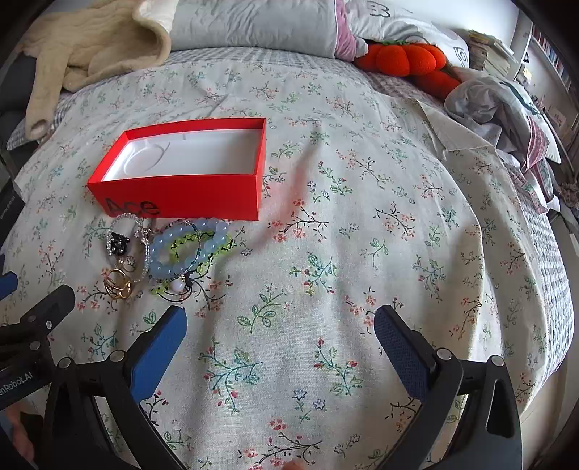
Guess how far the point at (403,145) is from the lens. A rough figure will do. -> 13 inches
Tell me if the point at (391,125) is beyond 30 inches from the camera. -> No
hey which is further back, the point at (184,355) or the point at (314,145) -> The point at (314,145)
Need to know how much deeper the point at (328,60) is than the point at (441,239). A rough figure will do. -> 12 inches
